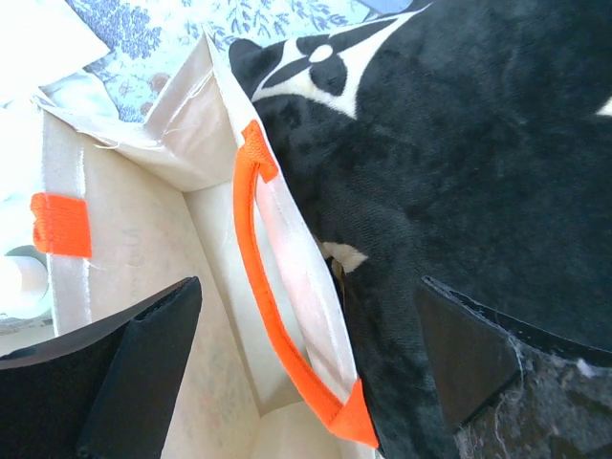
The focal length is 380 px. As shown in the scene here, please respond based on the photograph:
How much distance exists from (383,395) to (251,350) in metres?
0.20

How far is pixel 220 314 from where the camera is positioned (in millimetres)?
436

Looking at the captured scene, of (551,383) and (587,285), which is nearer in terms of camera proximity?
(551,383)

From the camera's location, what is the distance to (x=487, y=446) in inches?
3.19

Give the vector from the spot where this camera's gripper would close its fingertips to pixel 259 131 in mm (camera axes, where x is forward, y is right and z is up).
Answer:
(83, -30, 82)

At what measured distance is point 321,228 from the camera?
32.2 cm

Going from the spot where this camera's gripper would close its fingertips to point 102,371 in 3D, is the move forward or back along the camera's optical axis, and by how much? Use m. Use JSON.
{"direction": "back", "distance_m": 0.062}

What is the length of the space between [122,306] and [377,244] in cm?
18.8

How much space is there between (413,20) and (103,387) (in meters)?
0.29

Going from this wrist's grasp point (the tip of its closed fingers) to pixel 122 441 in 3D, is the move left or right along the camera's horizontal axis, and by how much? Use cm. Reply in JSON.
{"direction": "left", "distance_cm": 4.7}

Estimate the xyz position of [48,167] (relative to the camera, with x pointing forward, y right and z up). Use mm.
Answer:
(223, -158, 40)

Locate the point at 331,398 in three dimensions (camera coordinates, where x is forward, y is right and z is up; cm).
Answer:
(22.2, 1.3, -9.8)

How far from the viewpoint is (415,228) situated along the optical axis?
0.839 ft

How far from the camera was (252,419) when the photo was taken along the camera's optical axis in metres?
0.42

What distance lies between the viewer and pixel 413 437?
0.960ft

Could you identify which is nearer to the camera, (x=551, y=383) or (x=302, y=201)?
(x=551, y=383)

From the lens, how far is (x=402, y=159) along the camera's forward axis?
25.6 centimetres

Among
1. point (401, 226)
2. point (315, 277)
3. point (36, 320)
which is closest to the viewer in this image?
point (315, 277)

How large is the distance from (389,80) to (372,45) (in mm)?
38

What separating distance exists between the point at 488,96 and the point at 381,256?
12.8cm

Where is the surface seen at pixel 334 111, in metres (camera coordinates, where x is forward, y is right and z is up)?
(0.285, 0.019, 0.093)

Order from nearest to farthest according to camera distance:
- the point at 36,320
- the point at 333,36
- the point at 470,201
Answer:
the point at 470,201 → the point at 333,36 → the point at 36,320

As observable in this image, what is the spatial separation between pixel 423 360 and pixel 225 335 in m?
0.24

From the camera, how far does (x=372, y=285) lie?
0.29 meters

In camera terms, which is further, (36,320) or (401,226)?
(36,320)

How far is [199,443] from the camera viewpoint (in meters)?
0.30

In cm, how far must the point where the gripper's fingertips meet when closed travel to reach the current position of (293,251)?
8.1
